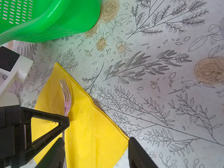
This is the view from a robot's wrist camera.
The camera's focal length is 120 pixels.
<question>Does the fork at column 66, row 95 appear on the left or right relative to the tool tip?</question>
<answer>left</answer>
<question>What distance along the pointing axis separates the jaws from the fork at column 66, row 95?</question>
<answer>12.6 cm</answer>
